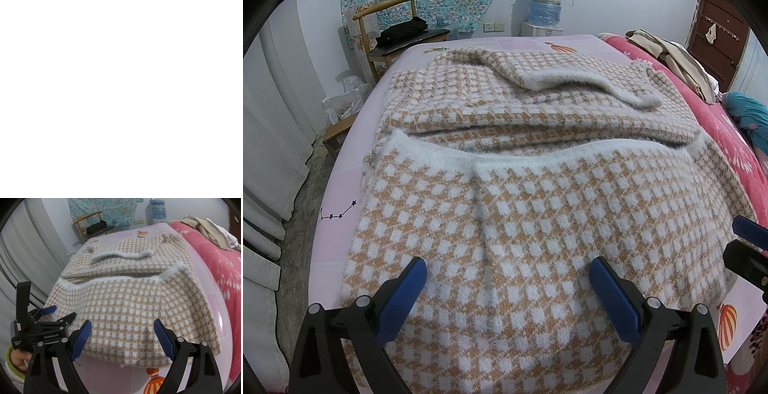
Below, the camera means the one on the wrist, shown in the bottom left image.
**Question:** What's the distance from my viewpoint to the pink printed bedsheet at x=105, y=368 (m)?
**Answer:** That's 0.135 m.

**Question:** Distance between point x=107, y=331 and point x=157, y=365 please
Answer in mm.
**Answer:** I'd say 101 mm.

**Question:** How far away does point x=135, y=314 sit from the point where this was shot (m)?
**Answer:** About 0.159 m.

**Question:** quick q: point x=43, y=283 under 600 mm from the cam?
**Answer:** no

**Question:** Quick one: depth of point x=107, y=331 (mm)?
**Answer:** 150 mm, roughly.

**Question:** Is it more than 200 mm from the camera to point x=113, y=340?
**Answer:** no

